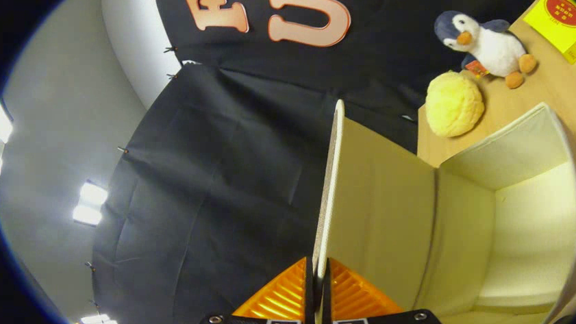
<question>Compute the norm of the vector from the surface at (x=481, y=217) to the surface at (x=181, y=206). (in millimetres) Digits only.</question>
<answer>1014</answer>
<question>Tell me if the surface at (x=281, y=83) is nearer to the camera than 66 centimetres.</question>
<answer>no</answer>
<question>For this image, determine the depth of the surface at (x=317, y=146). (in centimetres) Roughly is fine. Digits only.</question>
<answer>101</answer>
